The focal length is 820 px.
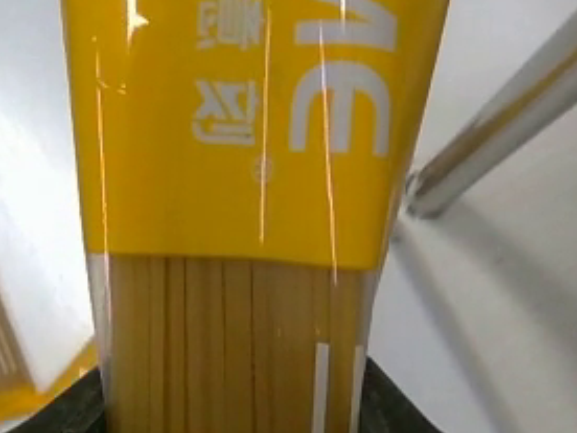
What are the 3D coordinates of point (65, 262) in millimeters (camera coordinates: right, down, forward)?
(-141, 29, 515)

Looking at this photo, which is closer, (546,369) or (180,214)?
(180,214)

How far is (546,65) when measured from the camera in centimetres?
29.6

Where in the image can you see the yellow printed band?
[256,19]

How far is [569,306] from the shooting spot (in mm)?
477

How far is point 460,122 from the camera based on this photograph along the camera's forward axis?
569mm

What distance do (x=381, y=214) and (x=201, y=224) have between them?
2.3cm

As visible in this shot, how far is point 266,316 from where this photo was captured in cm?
10.7

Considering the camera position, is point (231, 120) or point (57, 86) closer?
point (231, 120)

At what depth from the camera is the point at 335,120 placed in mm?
103

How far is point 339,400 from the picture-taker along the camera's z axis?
110mm

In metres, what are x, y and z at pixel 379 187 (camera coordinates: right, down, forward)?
(0.011, -0.004, 0.105)

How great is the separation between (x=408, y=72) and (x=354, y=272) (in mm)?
26

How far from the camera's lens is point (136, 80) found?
10.3 centimetres

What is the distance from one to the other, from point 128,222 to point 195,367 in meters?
0.021

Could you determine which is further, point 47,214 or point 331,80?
point 47,214

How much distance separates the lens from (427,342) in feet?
1.741

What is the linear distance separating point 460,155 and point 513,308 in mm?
117
